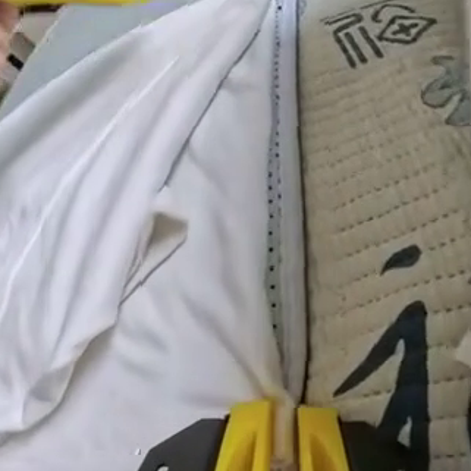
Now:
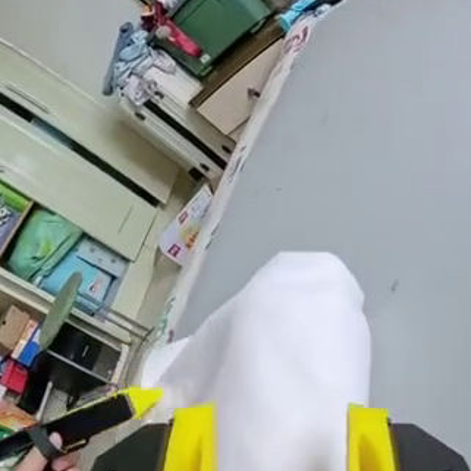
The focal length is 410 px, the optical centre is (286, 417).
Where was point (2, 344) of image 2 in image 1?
out of view
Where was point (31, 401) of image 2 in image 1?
out of view
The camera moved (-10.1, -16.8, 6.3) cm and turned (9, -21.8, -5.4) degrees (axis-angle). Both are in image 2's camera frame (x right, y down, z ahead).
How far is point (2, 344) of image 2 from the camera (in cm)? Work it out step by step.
In image 1: out of view, so can't triangulate
Estimated depth ≈ 195.8 cm
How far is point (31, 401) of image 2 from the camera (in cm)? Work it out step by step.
In image 1: out of view, so can't triangulate
Estimated depth ≈ 233.2 cm
